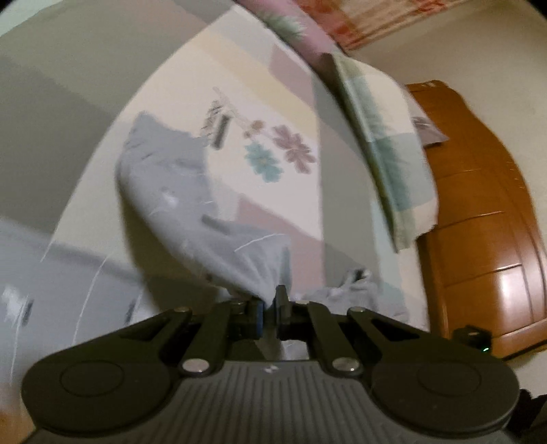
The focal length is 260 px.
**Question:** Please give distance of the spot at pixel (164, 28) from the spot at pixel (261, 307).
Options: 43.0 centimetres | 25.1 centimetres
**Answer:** 43.0 centimetres

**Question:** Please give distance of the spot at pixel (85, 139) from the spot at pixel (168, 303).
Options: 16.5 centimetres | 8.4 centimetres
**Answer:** 16.5 centimetres

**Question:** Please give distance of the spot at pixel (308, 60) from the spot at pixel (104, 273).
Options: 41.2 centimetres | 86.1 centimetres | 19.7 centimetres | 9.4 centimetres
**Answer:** 86.1 centimetres

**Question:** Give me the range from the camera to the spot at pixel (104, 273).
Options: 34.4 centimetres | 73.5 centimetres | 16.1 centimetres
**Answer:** 16.1 centimetres

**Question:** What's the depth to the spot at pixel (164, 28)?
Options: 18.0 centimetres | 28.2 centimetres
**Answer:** 28.2 centimetres

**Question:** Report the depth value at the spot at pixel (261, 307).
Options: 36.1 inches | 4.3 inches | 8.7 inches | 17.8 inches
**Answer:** 4.3 inches

